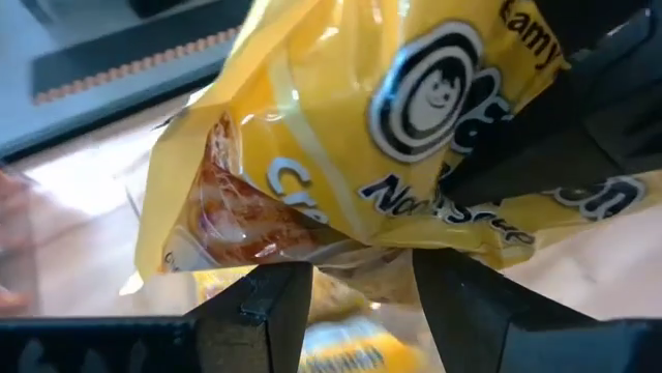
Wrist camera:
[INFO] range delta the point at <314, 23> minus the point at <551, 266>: -237 millimetres
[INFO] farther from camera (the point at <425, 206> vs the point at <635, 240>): the point at <635, 240>
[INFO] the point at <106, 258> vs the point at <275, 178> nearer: the point at <275, 178>
